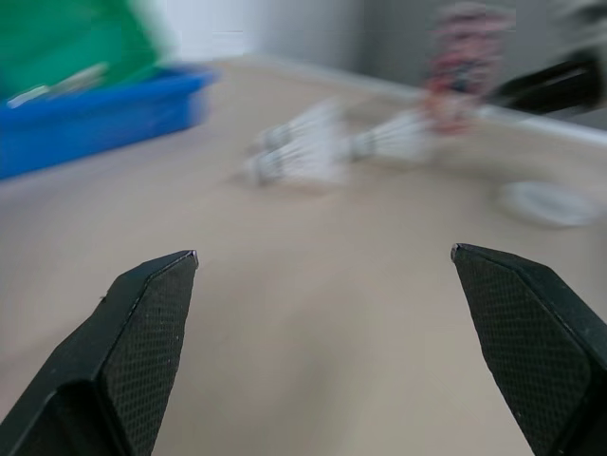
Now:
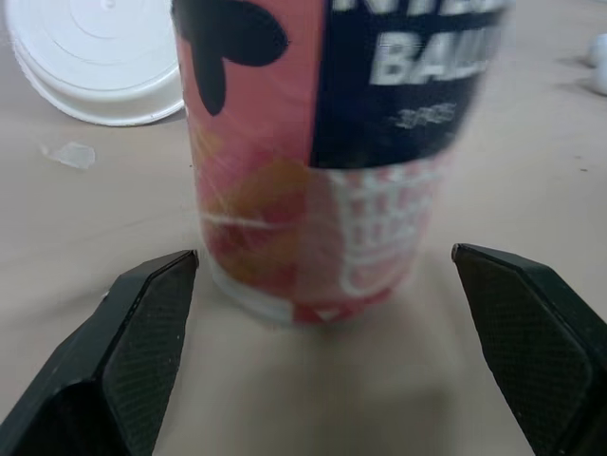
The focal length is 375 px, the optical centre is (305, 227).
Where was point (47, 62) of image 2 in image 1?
out of view
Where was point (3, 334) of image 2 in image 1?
out of view
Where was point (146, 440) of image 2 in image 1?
on the gripper
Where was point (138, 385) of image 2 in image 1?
on the gripper
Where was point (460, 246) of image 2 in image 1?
on the gripper
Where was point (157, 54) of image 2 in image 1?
out of view
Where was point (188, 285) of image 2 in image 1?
on the gripper
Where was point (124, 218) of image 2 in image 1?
out of view
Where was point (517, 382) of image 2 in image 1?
on the gripper
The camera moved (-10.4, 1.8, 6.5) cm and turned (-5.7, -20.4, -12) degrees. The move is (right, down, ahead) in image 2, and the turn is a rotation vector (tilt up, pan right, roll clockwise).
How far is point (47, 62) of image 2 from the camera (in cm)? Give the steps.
In image 1: out of view, so can't triangulate
Estimated depth ≈ 16.9 cm
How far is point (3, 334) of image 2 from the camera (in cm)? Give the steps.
In image 1: out of view, so can't triangulate
Estimated depth ≈ 9.3 cm
